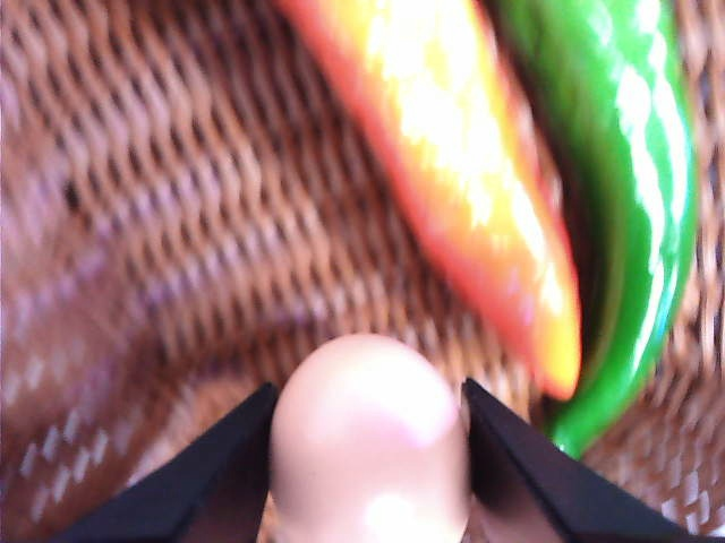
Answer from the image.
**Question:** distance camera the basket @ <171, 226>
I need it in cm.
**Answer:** 12.6 centimetres

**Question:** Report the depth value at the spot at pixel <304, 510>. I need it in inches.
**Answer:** 3.6 inches

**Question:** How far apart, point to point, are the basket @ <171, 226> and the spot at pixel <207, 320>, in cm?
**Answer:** 2.5 centimetres

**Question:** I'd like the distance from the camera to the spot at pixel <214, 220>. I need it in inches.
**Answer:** 5.0 inches

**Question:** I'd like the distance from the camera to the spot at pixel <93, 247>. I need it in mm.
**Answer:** 125 millimetres

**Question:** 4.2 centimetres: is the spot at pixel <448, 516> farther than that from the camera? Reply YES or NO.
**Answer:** YES

